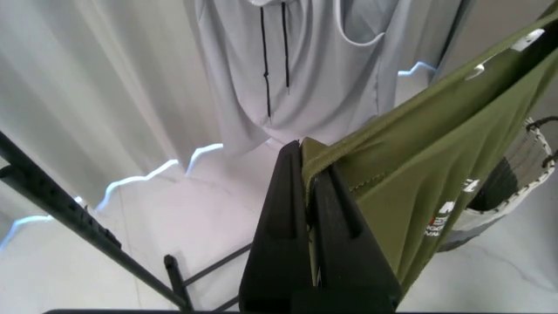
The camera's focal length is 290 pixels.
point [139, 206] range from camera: 124.2 cm.
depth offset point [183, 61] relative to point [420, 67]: -71.8 cm.
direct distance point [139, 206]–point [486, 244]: 137.7 cm.
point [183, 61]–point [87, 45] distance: 30.7 cm.
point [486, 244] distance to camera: 101.1 cm.
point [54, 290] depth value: 101.7 cm.
